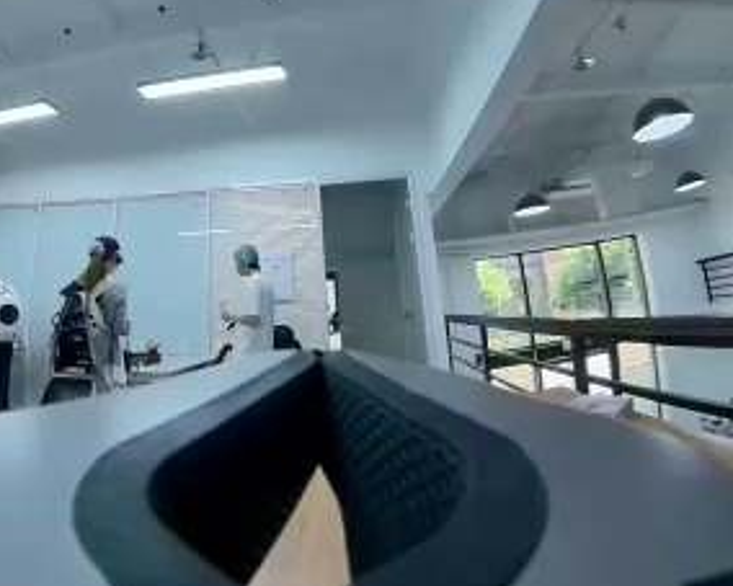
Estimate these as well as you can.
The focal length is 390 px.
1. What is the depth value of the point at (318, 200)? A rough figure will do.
The camera is 3.6 metres from the point at (318, 200).
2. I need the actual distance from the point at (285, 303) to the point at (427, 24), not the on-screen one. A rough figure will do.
The distance is about 2.8 metres.
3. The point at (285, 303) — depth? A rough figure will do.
Roughly 3.5 metres from the viewpoint.
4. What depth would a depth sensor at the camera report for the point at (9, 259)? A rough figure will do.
3.4 metres from the camera.
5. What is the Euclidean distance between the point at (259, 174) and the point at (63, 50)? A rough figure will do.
Around 2.3 metres.
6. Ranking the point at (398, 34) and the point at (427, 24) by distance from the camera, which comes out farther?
The point at (398, 34) is the farther one.
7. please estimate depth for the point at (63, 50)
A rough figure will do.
That's 2.5 metres.
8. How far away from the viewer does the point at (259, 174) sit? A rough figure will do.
Its depth is about 3.5 metres.
